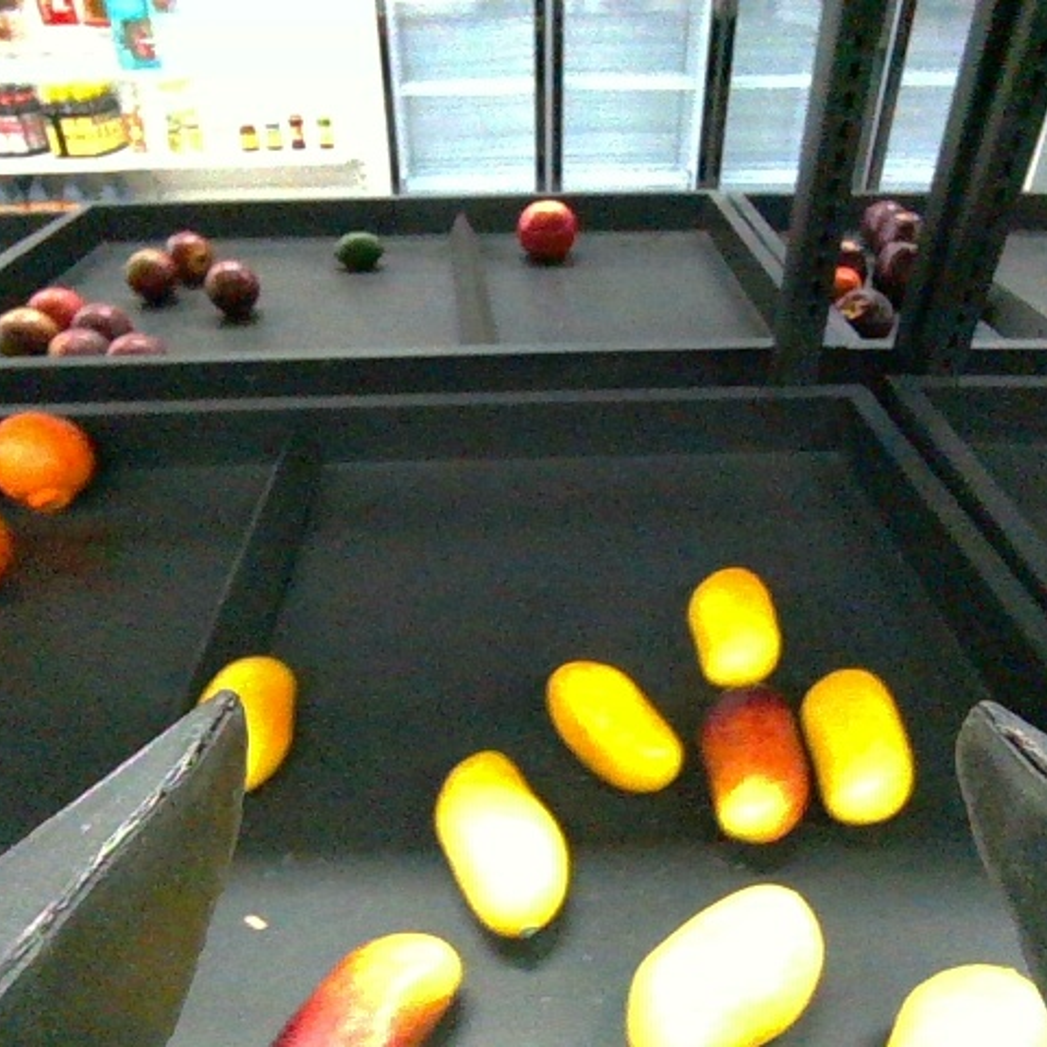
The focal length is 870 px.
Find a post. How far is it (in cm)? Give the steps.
Pixel: (823, 173)
Edge pixels: (794, 185), (850, 194)
Size in the image = √((850 - 794)² + (194 - 185)²) = 57 px
Actual size ≈ 5.5 cm
Depth = focal length × actual size / size in the image = 870 × 5.5 / 57 = 83.9 cm
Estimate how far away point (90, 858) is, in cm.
7.1
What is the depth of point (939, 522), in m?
0.74
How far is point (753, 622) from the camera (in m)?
0.65
